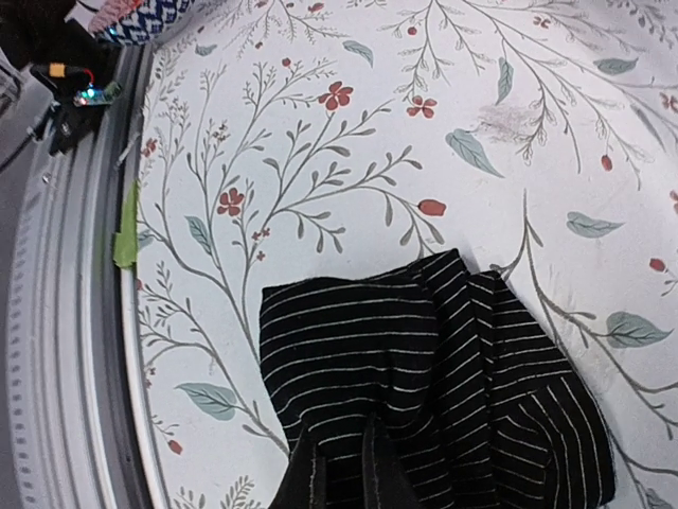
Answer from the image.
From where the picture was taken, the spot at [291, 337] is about 10cm away.
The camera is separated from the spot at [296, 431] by 9cm.
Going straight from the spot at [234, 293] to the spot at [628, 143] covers 19cm.
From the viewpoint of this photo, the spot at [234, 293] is 15cm away.
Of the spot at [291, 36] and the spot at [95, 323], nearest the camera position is the spot at [95, 323].
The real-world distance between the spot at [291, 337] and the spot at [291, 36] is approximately 20cm.
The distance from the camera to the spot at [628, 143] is 13cm.
